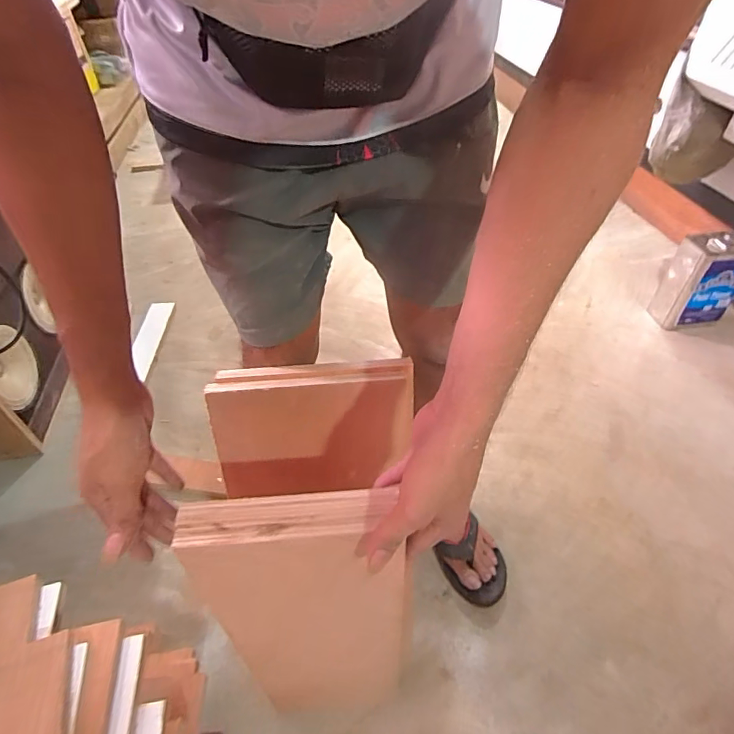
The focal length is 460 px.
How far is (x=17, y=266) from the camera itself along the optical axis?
43.96 inches

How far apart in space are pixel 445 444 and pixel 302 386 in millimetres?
232

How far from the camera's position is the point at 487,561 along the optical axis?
32.22 inches

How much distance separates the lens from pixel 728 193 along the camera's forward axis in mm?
1387

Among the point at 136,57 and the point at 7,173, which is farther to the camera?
the point at 136,57

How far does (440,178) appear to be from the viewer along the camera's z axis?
1.504ft

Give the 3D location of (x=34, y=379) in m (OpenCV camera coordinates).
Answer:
(-0.804, 0.030, 1.113)

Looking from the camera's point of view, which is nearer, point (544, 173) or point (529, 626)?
point (544, 173)

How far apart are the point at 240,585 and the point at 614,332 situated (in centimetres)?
124.0

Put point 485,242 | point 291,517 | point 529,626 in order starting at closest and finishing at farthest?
point 485,242 < point 291,517 < point 529,626

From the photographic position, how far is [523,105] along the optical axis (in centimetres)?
32.0

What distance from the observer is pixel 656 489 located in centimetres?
93.5

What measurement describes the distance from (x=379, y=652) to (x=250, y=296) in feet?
1.340

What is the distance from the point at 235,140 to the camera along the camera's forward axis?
1.409 feet

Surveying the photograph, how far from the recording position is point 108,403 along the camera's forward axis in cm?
35.2

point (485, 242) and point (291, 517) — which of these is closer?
point (485, 242)

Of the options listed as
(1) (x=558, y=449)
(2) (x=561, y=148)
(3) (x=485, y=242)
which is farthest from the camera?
(1) (x=558, y=449)

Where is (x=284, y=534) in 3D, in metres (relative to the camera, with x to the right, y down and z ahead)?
(-0.065, 0.131, 0.360)

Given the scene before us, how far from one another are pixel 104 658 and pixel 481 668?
54.2 cm

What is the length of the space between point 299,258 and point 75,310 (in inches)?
8.65

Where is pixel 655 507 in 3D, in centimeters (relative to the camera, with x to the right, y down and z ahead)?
(57.1, 27.9, 91.1)

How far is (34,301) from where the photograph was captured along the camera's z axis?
119.0cm

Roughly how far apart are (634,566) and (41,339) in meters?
1.426
